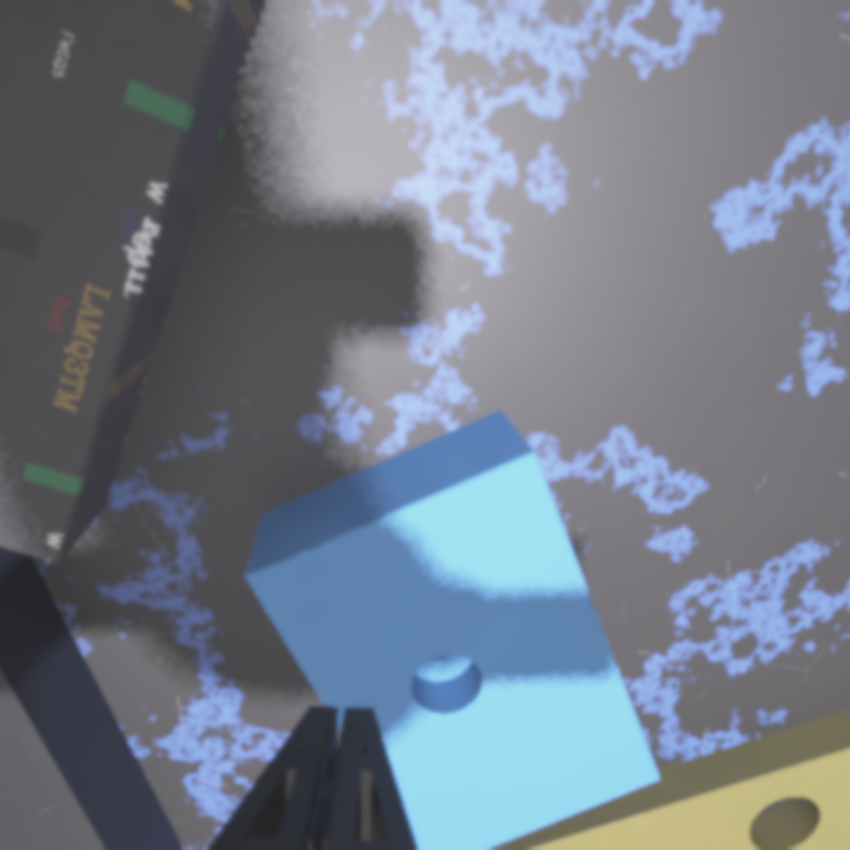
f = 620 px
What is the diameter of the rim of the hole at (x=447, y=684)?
16 millimetres.
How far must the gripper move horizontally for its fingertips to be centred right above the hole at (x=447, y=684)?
28 millimetres.
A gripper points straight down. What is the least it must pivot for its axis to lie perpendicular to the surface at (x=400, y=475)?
90°.
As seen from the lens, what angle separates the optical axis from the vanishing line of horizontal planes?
70°.
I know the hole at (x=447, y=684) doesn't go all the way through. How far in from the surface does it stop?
11 millimetres.
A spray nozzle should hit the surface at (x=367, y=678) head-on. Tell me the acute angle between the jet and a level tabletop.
90°.
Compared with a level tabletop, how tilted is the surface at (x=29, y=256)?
0°.
